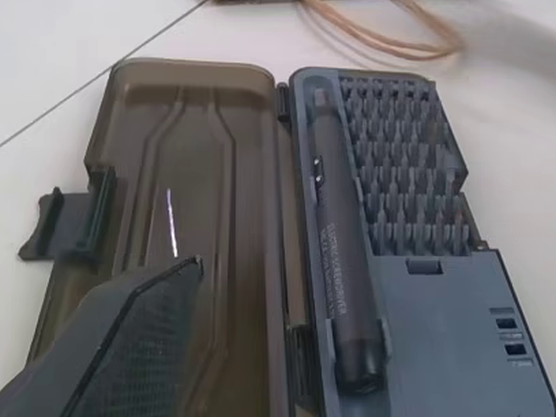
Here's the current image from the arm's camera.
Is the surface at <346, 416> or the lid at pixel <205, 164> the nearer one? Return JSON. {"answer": "surface at <346, 416>"}
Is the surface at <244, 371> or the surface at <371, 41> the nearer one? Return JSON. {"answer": "surface at <244, 371>"}
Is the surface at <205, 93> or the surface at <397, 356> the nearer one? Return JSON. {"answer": "surface at <397, 356>"}
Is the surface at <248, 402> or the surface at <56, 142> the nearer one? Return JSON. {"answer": "surface at <248, 402>"}
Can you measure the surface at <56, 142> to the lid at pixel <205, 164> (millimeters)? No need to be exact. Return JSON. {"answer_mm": 69}
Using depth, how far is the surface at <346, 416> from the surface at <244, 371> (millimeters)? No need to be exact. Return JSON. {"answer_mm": 39}
